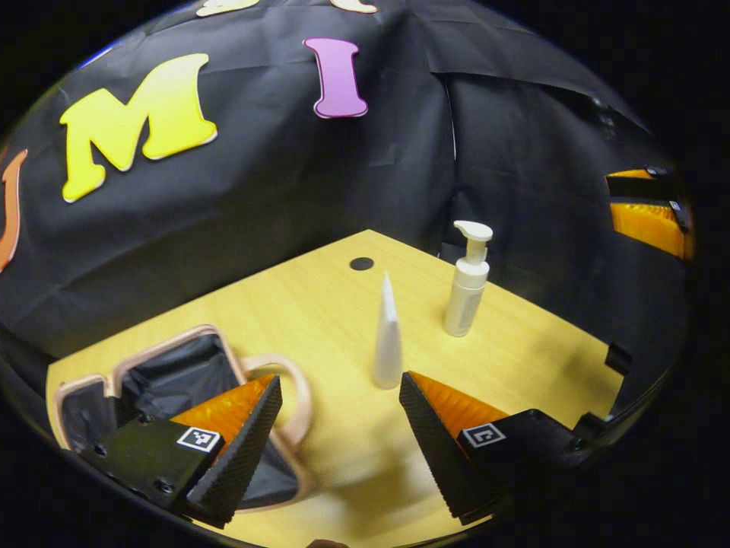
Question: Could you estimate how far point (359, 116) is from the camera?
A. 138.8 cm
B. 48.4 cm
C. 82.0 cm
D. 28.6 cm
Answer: B.

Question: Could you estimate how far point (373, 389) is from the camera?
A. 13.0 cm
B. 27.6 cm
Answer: B.

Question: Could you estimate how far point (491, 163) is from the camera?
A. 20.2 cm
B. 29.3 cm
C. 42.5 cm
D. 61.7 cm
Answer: D.

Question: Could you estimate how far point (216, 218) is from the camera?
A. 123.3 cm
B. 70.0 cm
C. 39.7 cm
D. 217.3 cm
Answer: C.

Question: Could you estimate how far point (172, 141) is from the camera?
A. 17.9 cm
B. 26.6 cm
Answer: B.

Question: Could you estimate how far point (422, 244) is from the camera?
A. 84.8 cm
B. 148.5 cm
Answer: A.

